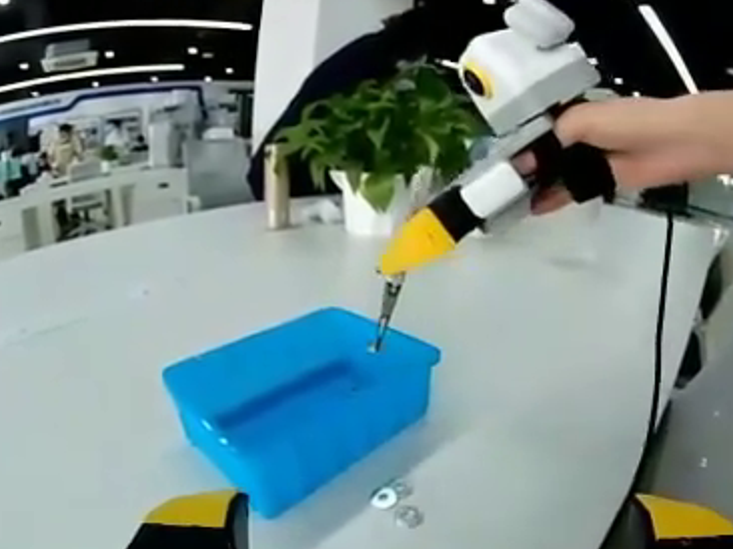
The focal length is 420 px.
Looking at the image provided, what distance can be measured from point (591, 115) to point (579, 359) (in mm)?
261

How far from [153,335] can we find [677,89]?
17.562 feet

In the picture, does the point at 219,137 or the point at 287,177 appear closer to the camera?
the point at 287,177

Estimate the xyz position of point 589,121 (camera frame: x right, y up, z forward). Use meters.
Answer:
(0.126, 0.092, 0.209)

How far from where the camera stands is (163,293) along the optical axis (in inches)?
21.80

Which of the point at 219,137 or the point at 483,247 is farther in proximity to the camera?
the point at 219,137

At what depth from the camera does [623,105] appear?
200mm

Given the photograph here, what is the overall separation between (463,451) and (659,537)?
214 millimetres

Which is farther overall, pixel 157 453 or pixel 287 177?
pixel 287 177

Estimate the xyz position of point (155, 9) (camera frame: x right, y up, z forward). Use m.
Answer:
(-2.317, 2.702, 3.340)

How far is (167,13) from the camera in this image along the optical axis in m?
3.471

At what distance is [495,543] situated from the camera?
0.627 feet

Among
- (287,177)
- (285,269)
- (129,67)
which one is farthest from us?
(129,67)

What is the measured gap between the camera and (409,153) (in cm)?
73.3

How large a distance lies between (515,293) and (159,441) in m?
0.469

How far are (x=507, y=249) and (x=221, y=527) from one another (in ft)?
2.445

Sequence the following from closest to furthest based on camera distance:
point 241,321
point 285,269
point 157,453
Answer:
1. point 157,453
2. point 241,321
3. point 285,269

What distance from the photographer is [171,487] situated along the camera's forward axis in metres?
0.231

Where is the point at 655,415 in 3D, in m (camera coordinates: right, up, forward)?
(0.235, -0.117, 0.274)

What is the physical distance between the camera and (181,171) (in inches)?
97.09

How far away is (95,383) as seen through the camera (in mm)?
336

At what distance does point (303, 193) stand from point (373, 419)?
1114 mm

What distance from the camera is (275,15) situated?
297.2 centimetres
